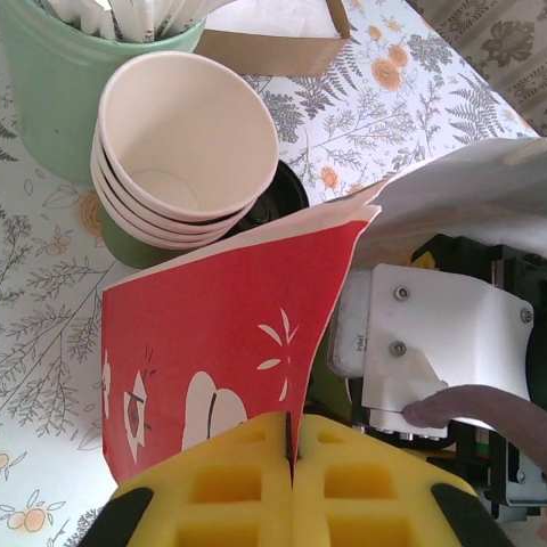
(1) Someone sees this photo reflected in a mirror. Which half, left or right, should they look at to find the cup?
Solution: right
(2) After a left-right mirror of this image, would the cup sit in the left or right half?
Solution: right
